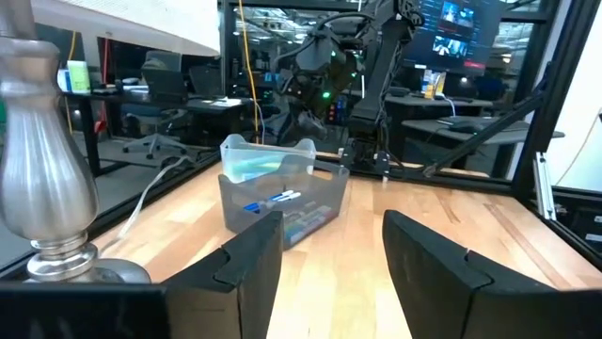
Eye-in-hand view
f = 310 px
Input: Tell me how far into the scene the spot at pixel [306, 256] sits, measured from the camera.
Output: 0.417 m.
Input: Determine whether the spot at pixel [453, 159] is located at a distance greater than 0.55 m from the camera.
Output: Yes.
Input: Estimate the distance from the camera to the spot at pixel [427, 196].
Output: 0.668 m.
